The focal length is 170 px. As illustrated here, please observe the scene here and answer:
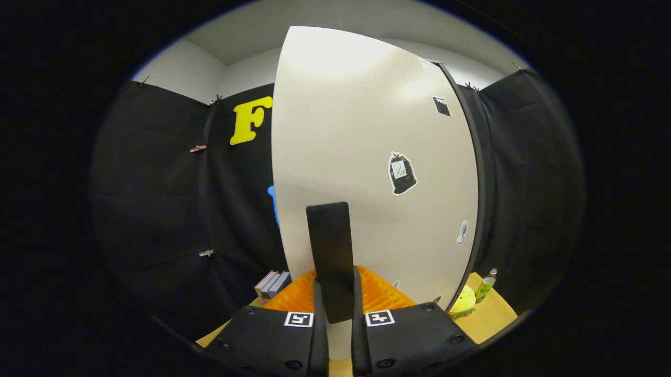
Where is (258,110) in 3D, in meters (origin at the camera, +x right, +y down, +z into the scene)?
(-0.509, -0.603, 0.858)

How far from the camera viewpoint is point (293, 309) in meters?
0.075

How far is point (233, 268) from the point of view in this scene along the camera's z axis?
843 millimetres

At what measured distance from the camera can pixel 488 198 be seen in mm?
697

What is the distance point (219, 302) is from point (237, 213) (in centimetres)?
76.0

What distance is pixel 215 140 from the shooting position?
0.883 metres

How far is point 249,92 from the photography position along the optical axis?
86.5 cm

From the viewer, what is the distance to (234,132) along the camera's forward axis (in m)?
0.870

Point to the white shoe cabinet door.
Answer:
[366, 130]

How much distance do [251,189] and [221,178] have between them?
0.810 ft

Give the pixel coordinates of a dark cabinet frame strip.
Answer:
(480, 173)

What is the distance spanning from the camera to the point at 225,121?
0.879m

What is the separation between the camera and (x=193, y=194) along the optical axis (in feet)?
2.742

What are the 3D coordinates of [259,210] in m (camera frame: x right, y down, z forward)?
(-0.430, 0.091, 0.846)

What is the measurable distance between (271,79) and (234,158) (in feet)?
2.253

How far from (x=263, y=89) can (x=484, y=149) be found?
1.416 m

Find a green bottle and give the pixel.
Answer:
[486, 285]
